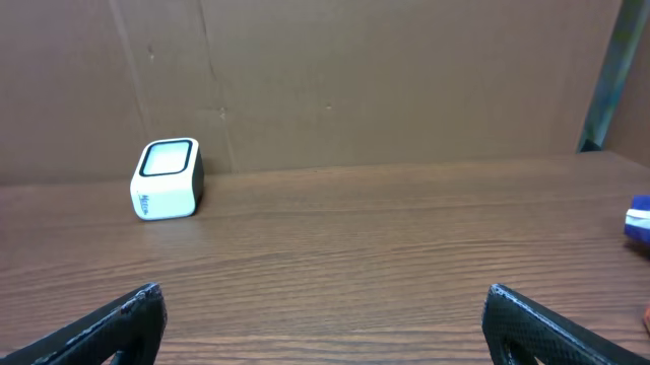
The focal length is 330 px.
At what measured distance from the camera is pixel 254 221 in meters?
0.48

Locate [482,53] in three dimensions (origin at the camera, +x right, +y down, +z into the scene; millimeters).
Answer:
(270, -215, 550)

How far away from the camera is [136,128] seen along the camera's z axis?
60.9 cm

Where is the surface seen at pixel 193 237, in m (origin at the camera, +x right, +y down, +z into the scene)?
(-0.177, 0.078, 0.453)

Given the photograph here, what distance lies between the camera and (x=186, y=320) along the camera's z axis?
324mm

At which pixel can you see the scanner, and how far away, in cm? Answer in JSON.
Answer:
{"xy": [168, 179], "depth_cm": 48.4}

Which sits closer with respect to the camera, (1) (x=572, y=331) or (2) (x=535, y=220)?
(1) (x=572, y=331)

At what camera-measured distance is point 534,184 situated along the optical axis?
52.7 cm

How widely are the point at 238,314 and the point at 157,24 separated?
0.48 meters

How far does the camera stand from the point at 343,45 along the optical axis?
54.6cm

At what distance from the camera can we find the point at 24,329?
1.081 ft

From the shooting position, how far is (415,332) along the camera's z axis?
295 mm

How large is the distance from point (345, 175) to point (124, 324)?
1.749 feet

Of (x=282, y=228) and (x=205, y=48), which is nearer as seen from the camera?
(x=282, y=228)

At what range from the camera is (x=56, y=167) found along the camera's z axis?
2.115ft

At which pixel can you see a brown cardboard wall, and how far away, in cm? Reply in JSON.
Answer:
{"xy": [386, 81], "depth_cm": 57.1}

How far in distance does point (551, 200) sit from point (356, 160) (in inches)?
12.54

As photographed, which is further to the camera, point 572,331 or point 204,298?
point 204,298

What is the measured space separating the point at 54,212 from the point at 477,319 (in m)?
0.65
